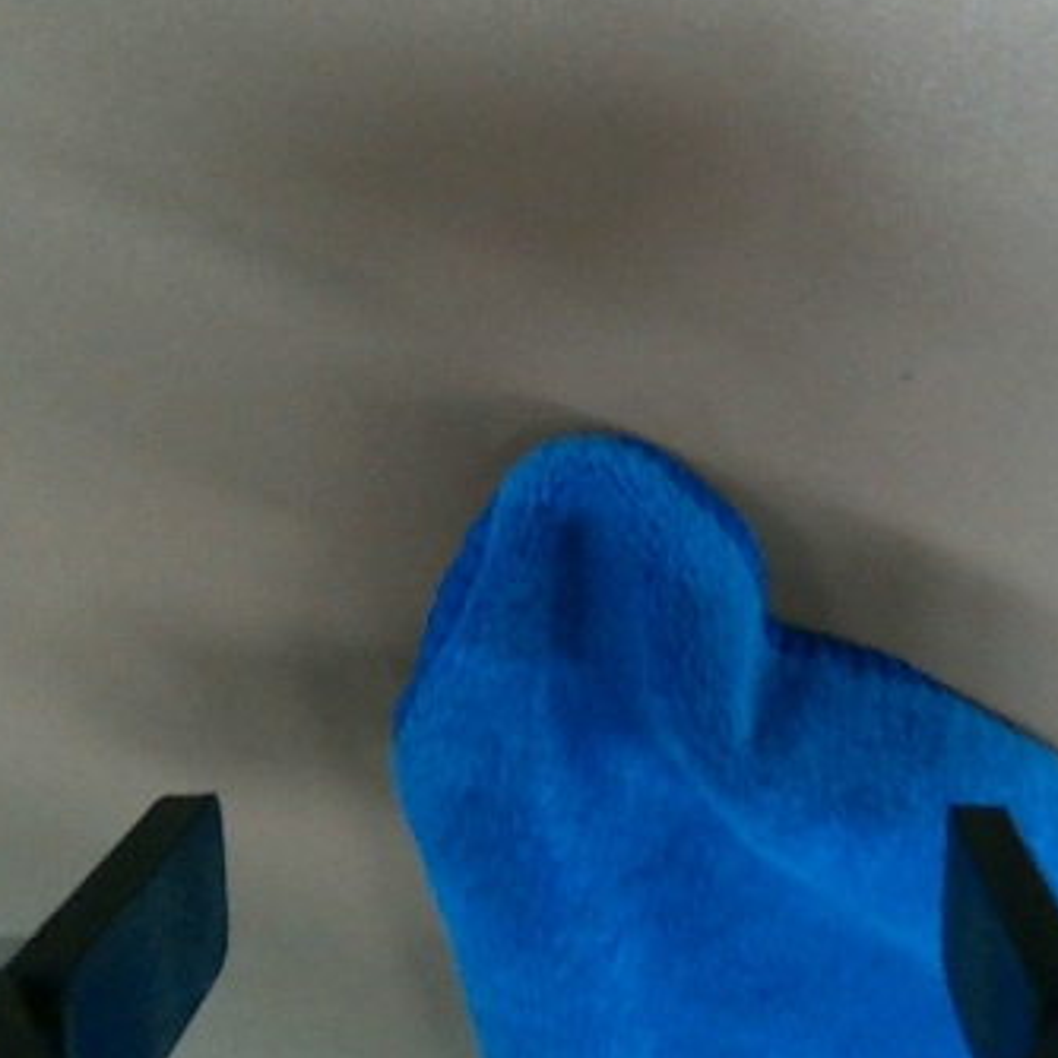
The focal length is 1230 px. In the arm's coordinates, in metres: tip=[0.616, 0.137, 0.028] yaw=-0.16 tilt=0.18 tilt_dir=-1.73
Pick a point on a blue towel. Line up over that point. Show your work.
Blue towel: pixel (679, 799)
Where the gripper would land: (602, 741)
Error right in the image ≈ 0.012 m
Error up in the image ≈ -0.011 m
Image right, in the arm's axes = (cos(yaw), sin(yaw)) = (cos(-0.16), sin(-0.16)) = (0.987, -0.159)
Image up, in the arm's axes = (-sin(yaw), cos(yaw)) = (0.159, 0.987)
Move = error right × image right + error up × image up = 0.012 × (0.987, -0.159) + (-0.011) × (0.159, 0.987) = (0.010, -0.013) m
New position = tip + move = (0.616, 0.137) + (0.010, -0.013) = (0.626, 0.124) m
Length of the move = √(0.010² + (-0.013)²) = 0.016 m
Already lined up (within 0.02 m)? 0.016 < 0.02, so yes
